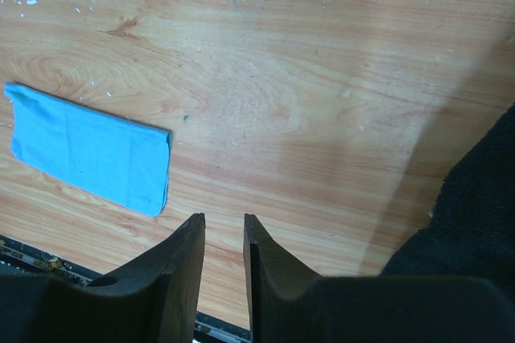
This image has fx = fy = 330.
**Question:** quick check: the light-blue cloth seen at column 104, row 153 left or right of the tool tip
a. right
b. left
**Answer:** b

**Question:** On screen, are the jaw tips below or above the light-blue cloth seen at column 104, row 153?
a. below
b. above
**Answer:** a

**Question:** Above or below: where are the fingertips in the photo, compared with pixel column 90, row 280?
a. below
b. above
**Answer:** b

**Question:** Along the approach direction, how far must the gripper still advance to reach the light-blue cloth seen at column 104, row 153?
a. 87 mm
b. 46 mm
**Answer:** a

